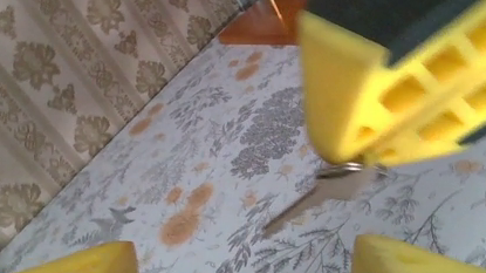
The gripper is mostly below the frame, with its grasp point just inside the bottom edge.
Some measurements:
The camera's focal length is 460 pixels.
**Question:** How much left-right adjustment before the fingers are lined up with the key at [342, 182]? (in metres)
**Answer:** Maybe 0.028 metres right.

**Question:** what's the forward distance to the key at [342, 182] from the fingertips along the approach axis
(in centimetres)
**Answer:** About 3.1 centimetres along the axis.

